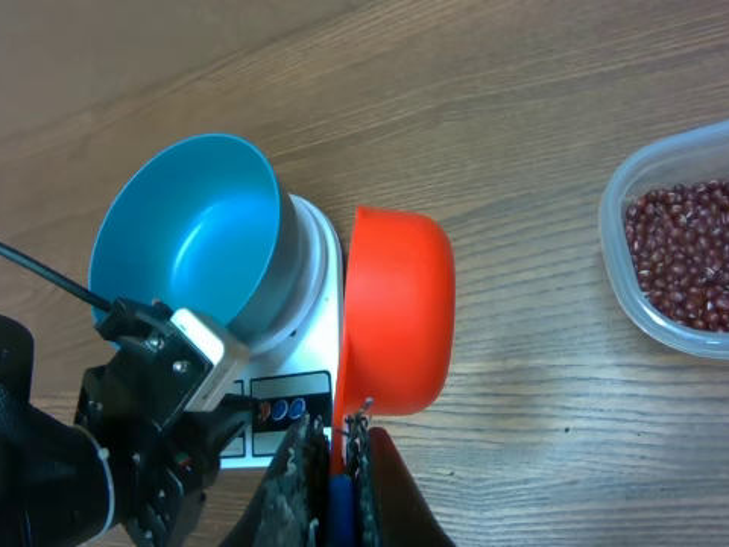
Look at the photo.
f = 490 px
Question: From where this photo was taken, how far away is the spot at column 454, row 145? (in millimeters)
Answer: Approximately 399 millimeters.

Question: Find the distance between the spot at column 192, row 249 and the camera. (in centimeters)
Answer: Around 41.0 centimeters.

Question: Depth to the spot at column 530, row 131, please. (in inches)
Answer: 14.8 inches.

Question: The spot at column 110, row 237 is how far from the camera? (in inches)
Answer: Somewhere near 14.8 inches.

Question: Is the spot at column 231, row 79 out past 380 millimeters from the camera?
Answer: Yep.

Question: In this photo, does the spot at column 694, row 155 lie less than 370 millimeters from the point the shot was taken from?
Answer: Yep.

